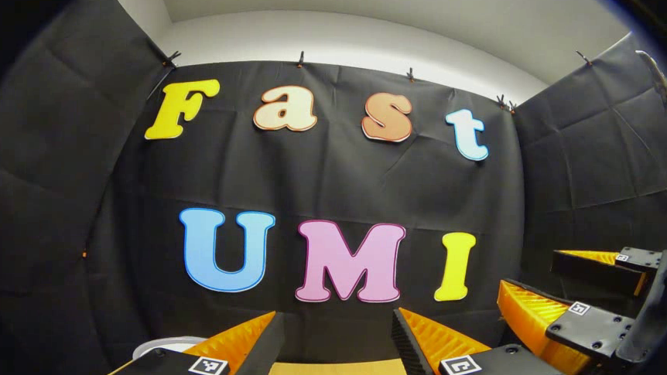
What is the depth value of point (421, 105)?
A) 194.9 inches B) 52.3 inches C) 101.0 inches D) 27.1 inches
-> D)
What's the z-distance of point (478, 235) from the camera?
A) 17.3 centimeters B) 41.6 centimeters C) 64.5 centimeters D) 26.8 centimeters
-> C)
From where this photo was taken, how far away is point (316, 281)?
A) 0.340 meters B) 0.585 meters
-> B)
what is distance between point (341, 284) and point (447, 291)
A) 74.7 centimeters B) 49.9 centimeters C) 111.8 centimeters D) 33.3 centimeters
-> D)
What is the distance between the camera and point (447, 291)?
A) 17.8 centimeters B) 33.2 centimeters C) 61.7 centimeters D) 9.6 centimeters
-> C)
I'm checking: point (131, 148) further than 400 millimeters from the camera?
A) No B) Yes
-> B)
